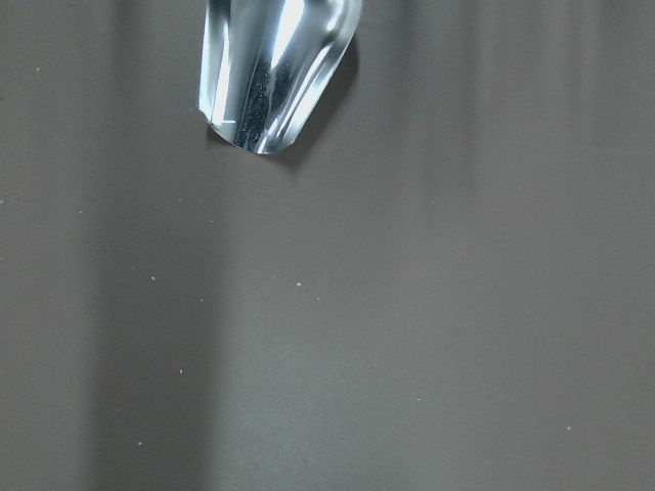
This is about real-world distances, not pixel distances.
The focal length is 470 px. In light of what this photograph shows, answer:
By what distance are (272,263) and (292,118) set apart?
102 mm

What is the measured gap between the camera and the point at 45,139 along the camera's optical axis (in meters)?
0.330

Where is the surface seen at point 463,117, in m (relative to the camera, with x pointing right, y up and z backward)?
(0.096, 0.091, -0.339)

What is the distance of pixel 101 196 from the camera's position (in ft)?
1.092

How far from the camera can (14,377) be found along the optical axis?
0.334 metres

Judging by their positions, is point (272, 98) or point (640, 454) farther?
point (640, 454)

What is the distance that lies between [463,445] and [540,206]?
0.601 feet

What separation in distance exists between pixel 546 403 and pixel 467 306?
0.304 feet

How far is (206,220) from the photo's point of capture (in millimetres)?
336

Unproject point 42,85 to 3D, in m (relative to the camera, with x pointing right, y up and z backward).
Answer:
(-0.200, 0.111, -0.329)

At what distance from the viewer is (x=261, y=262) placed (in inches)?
13.29

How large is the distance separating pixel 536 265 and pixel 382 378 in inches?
5.47

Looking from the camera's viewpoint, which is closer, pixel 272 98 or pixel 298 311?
pixel 272 98

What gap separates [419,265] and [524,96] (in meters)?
0.143

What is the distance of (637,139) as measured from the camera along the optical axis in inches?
13.49

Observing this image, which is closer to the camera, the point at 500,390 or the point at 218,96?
the point at 218,96

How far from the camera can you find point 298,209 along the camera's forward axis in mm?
337

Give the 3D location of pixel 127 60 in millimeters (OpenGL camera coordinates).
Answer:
(-141, 128, -331)

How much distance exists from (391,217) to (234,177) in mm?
115

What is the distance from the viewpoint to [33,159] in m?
0.331

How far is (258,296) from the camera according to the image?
33.8 centimetres
